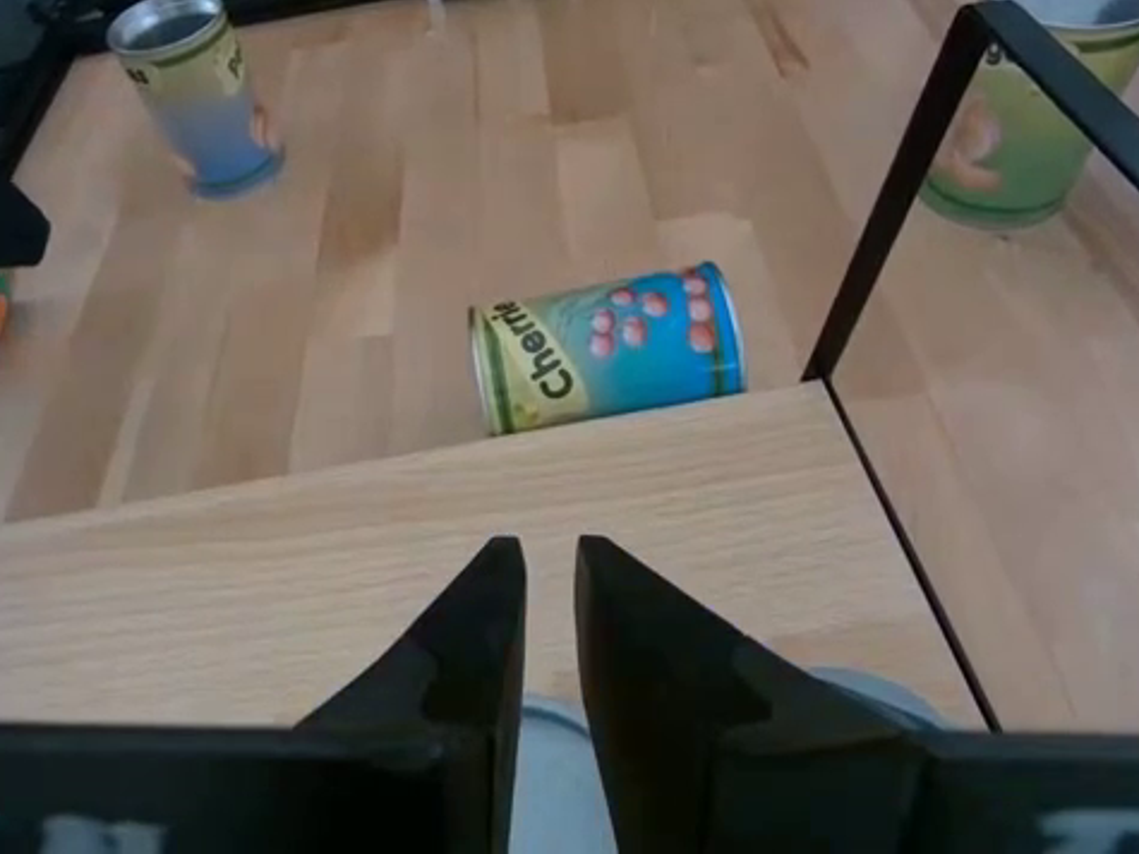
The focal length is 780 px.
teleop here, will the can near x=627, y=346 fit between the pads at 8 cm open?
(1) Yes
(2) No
1
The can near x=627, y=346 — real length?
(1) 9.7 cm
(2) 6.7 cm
1
